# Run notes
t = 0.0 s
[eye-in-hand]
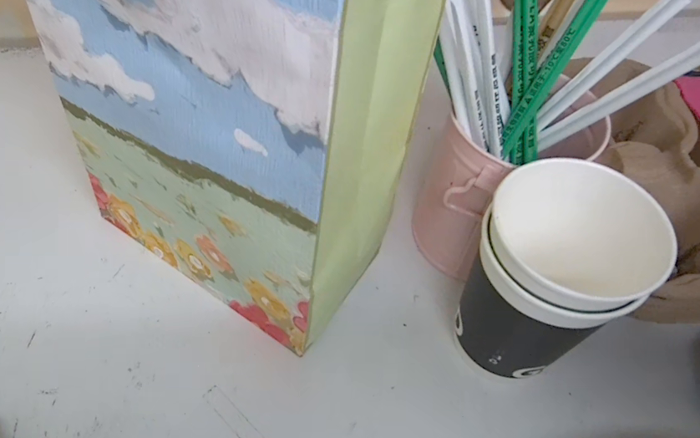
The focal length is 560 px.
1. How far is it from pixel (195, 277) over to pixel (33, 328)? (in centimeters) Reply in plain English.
The vector from pixel (195, 277) to pixel (33, 328) has a length of 13.0 cm.
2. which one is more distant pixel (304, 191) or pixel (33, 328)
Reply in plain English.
Seen from the camera, of pixel (304, 191) and pixel (33, 328) the further one is pixel (33, 328).
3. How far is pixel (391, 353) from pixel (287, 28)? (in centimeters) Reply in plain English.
Measured point to point, pixel (391, 353) and pixel (287, 28) are 25.3 cm apart.
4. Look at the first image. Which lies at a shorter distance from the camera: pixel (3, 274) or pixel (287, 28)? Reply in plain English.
Comparing pixel (3, 274) and pixel (287, 28), the smaller distance from the camera belongs to pixel (287, 28).
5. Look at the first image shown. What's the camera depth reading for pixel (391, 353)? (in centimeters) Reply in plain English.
Pixel (391, 353) appears at a camera distance of 41.1 cm.
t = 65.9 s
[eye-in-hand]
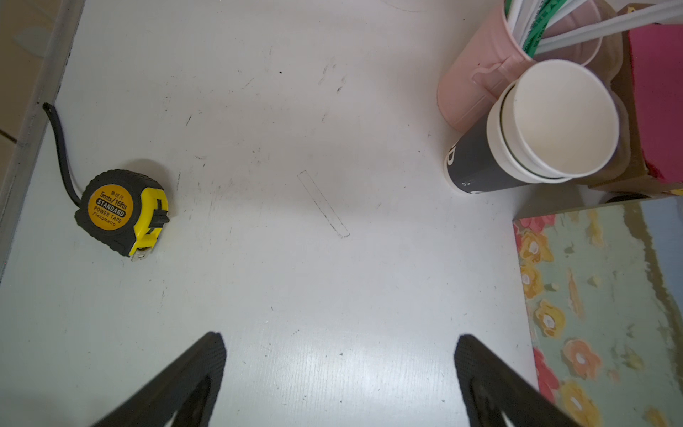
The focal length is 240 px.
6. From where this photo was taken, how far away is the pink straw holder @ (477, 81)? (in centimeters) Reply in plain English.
The photo places the pink straw holder @ (477, 81) at a depth of 24.1 cm.
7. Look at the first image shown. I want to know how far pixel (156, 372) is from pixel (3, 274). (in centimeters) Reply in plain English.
Going straight from pixel (156, 372) to pixel (3, 274) covers 15.8 cm.
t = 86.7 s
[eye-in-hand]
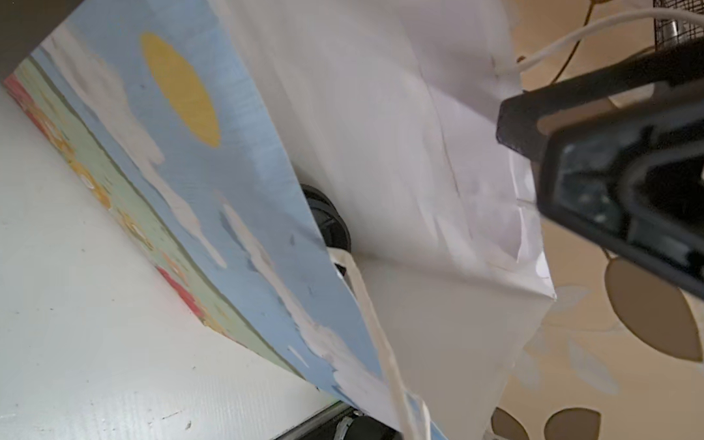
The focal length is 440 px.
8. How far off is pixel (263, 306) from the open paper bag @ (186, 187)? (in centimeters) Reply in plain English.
Measured point to point, the open paper bag @ (186, 187) and pixel (263, 306) are 6.9 cm apart.
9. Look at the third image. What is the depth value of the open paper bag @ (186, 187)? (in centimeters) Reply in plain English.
The camera is separated from the open paper bag @ (186, 187) by 17.8 cm.
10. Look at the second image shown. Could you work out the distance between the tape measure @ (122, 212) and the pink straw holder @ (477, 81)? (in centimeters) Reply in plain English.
A straight line from the tape measure @ (122, 212) to the pink straw holder @ (477, 81) would be 36.9 cm long.
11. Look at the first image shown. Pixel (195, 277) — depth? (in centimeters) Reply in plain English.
The range from the camera to pixel (195, 277) is 41.8 cm.
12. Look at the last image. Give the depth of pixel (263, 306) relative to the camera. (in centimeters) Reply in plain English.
By my estimate, pixel (263, 306) is 21.8 cm from the camera.
